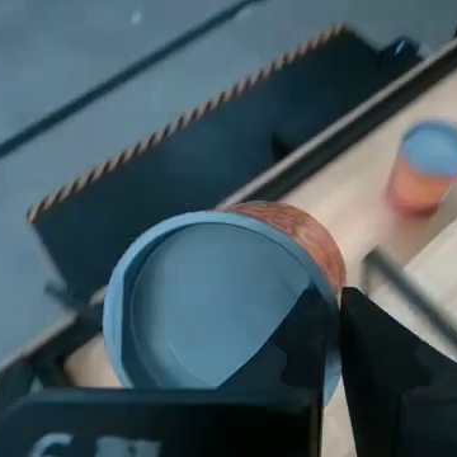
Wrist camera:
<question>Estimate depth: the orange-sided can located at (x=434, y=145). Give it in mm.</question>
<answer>385 mm</answer>
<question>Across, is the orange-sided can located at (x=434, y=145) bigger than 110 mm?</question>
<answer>No</answer>
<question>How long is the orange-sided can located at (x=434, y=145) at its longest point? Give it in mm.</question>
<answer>96 mm</answer>
